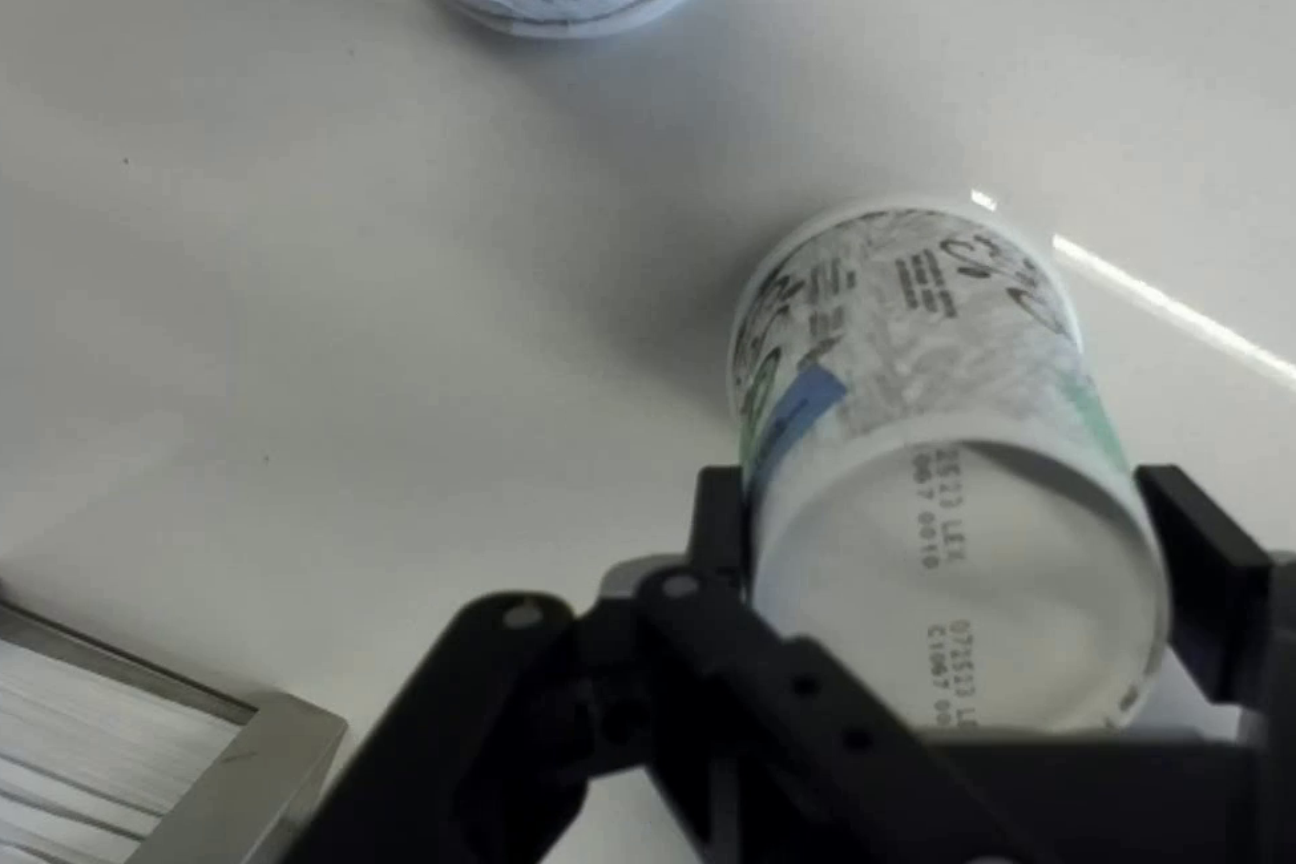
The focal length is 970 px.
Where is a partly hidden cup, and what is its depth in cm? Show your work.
Pixel: (955, 549)
Opposite edges: (747, 491), (1120, 450)
Apparent size = √((1120 − 747)² + (491 − 450)²) = 375 px
Actual size ≈ 5.6 cm
Distance = focal length × actual size ÷ apparent size = 970 × 5.6 ÷ 375 = 14.5 cm
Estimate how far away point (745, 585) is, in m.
0.139
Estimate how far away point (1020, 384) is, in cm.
14.6
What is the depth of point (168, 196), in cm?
25.2
